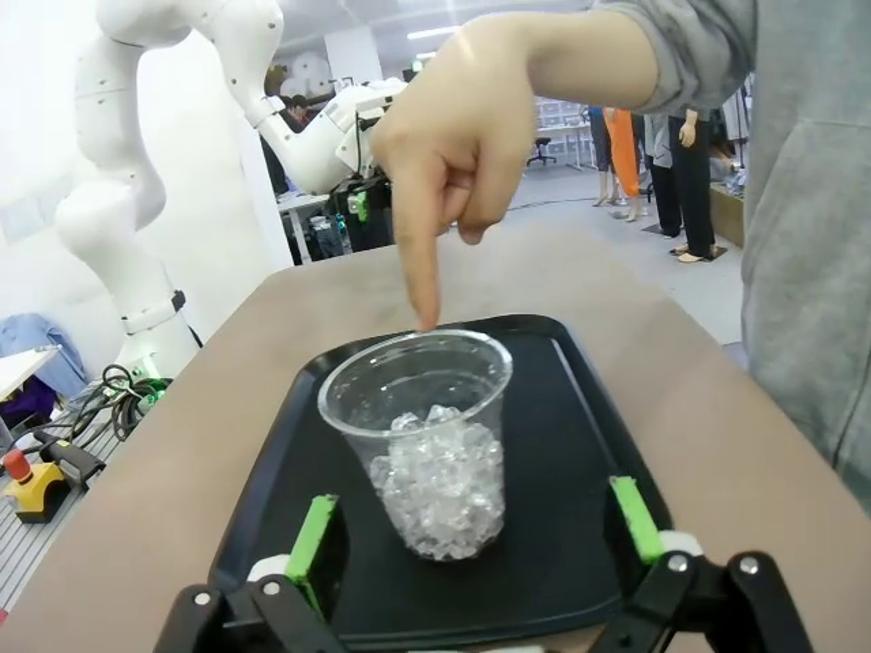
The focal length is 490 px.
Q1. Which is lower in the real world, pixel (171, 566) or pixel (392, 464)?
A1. Pixel (171, 566).

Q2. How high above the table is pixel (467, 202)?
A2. 17.2 cm.

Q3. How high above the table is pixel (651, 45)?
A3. 25.7 cm.

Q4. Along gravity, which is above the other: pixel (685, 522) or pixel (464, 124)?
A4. Pixel (464, 124).

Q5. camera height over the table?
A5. 22.1 cm.

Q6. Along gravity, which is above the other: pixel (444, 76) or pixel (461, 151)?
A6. Pixel (444, 76).

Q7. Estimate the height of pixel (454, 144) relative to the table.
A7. 20.5 cm.

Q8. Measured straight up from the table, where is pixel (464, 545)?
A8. 1.9 cm.

